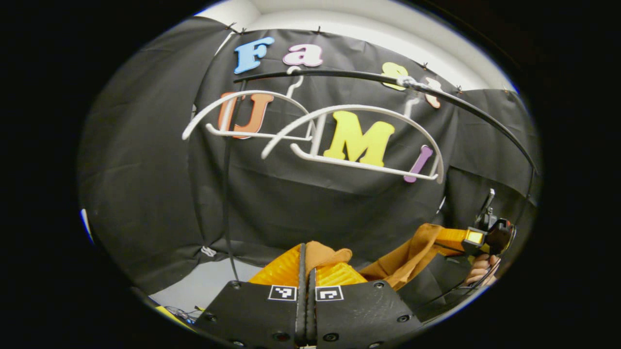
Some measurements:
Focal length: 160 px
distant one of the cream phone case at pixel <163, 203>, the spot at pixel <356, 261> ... Not visible
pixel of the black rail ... <388, 80>
